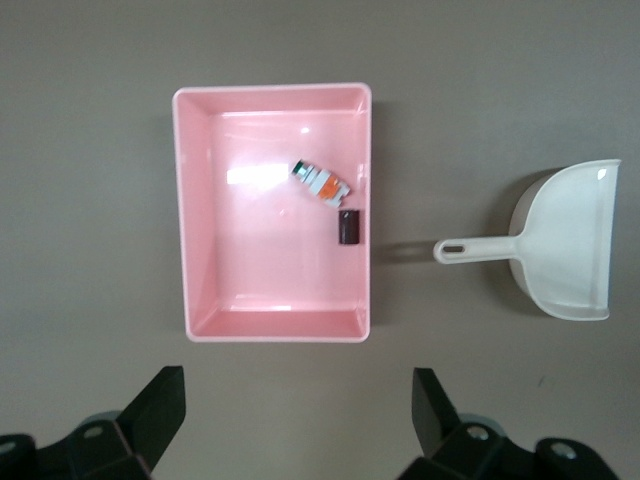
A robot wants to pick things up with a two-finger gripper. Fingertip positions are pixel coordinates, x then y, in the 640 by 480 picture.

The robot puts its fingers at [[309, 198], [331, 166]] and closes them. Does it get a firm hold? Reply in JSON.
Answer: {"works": true}

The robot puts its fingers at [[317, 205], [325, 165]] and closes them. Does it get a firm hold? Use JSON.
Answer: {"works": true}

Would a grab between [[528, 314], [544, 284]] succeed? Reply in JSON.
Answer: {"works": true}

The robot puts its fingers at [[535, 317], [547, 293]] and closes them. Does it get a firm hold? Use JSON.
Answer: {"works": true}

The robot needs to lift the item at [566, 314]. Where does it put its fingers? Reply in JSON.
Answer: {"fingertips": [[551, 320], [562, 300]]}

